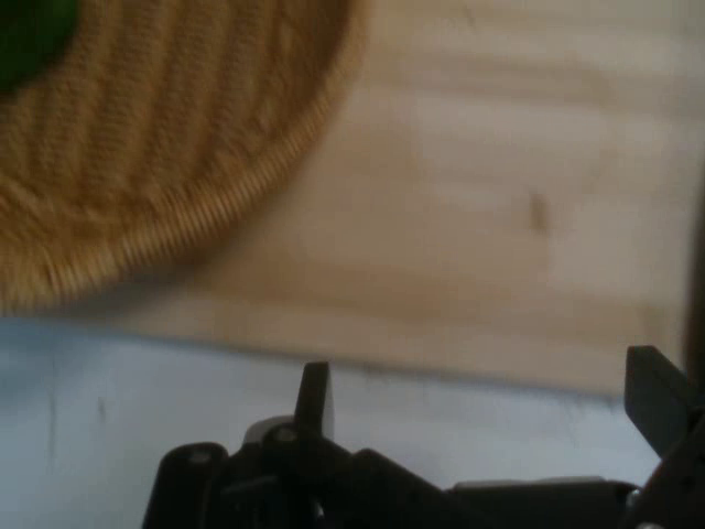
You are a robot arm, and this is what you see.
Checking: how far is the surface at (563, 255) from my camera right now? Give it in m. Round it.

0.32 metres.

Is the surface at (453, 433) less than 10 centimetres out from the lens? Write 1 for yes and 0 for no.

0

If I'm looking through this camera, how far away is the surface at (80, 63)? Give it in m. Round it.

0.35 metres.

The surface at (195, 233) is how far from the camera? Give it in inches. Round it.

11 inches.

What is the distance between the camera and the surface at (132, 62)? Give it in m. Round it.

0.35 metres.

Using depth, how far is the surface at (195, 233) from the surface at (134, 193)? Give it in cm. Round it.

8 centimetres.

